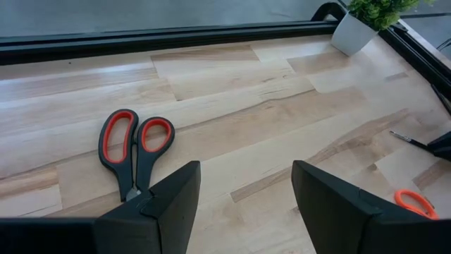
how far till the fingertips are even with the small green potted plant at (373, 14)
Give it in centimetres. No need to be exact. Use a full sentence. Along where the gripper points, the separation between its tips and the small green potted plant at (373, 14) is 35 centimetres.
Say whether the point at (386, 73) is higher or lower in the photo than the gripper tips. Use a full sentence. The point at (386, 73) is higher in the photo.
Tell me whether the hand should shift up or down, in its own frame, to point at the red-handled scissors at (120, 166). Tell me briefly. You'd move down.
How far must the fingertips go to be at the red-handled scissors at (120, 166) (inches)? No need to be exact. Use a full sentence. From the end effector fingertips to the red-handled scissors at (120, 166) it is 6 inches.
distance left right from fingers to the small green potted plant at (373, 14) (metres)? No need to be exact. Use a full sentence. The left/right gap between the gripper fingers and the small green potted plant at (373, 14) measures 0.25 metres to the right.
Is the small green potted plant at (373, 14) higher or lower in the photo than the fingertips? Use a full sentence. In the photo, the small green potted plant at (373, 14) appears higher than the fingertips.
